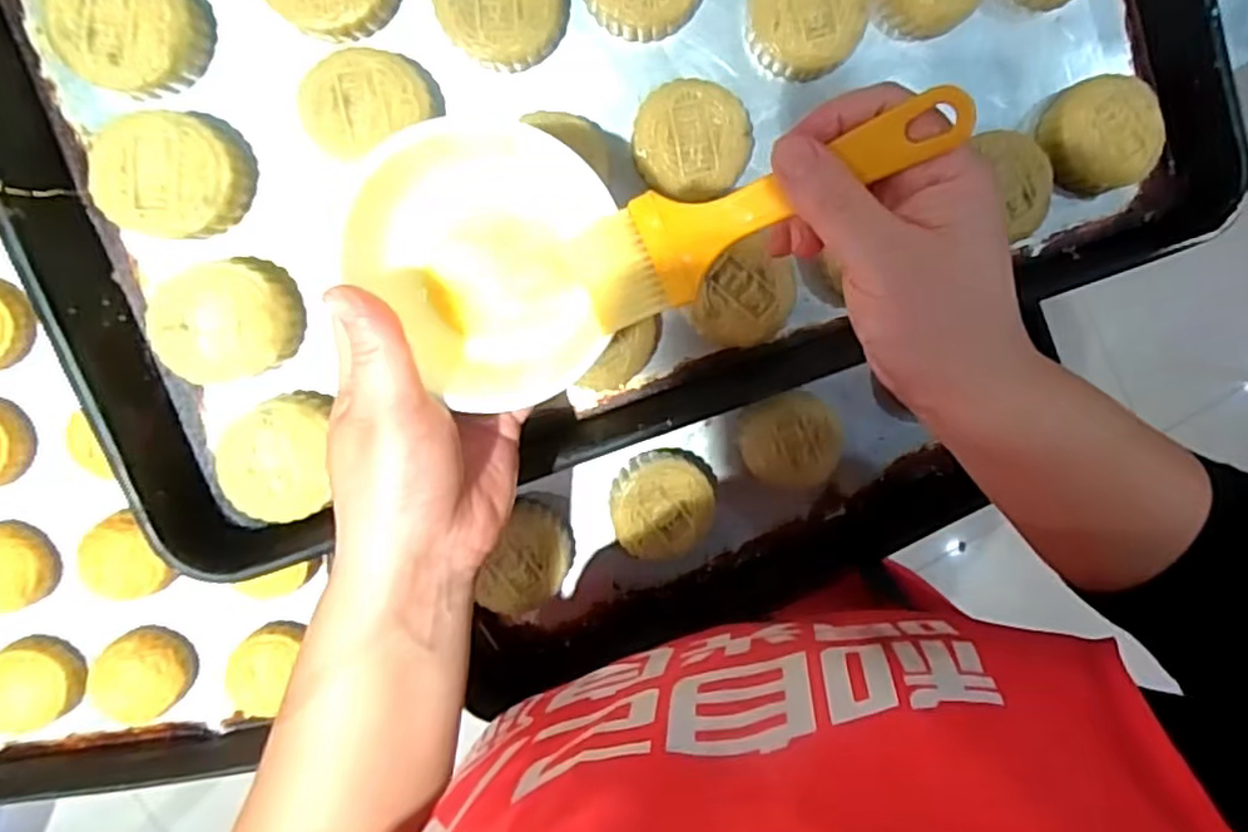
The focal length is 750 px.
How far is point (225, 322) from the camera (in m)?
0.368
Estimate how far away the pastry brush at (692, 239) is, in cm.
27.0
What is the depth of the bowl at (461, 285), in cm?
31.4
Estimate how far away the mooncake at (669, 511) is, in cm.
46.0
